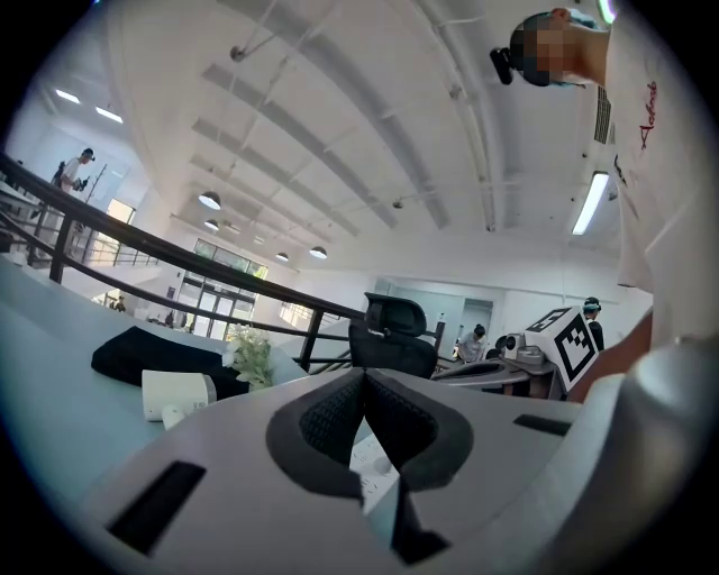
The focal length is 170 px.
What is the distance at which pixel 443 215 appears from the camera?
3.670 m

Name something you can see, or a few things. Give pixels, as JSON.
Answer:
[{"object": "strip", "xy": [370, 455]}, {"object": "dryer", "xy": [181, 396]}]

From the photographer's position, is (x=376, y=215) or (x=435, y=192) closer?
(x=435, y=192)

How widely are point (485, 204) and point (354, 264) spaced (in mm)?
3841

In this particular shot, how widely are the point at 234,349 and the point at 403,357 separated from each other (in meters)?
0.611

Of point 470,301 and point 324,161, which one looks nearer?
point 324,161

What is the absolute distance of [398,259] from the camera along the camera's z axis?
449.9 cm

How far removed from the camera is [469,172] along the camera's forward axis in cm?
228.4

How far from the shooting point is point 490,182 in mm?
2029

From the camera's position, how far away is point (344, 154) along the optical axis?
2875mm

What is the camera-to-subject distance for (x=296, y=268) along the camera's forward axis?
6.749m

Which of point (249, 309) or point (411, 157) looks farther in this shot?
point (249, 309)

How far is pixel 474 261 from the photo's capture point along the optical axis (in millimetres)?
3338

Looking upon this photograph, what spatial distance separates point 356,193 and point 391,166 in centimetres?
111.2

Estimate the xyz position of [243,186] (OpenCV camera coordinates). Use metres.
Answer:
(-3.466, -2.848, 3.955)

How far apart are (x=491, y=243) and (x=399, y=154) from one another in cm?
270.3

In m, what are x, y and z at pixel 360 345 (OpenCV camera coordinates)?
(-0.011, 0.324, 0.868)

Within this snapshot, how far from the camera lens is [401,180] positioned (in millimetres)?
3091
